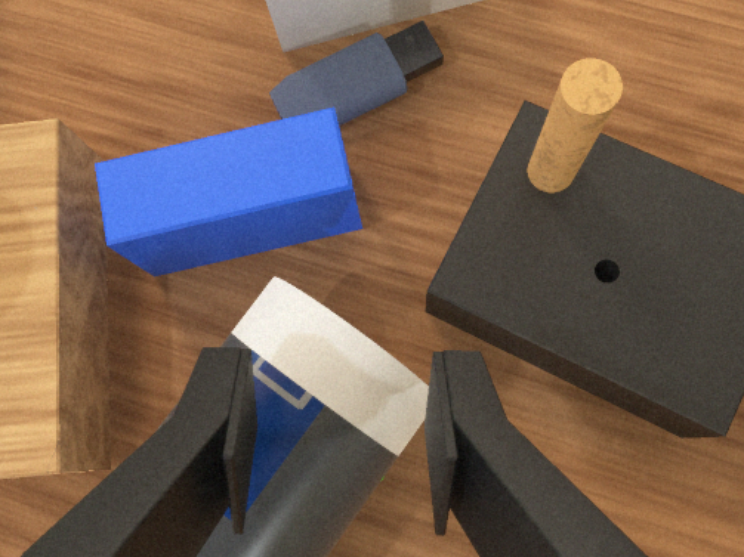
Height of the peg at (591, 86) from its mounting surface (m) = 0.039 m
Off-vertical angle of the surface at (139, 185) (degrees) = 90°
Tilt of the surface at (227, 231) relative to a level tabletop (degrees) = 90°
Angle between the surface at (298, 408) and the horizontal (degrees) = 7°
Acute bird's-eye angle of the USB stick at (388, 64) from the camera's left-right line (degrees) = 26°
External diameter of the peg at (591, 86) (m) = 0.010 m
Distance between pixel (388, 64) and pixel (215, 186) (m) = 0.060 m
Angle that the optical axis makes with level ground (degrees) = 76°
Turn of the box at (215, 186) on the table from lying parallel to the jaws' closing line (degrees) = 13°
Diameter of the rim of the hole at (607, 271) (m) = 0.005 m
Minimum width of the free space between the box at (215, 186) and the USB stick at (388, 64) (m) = 0.007 m
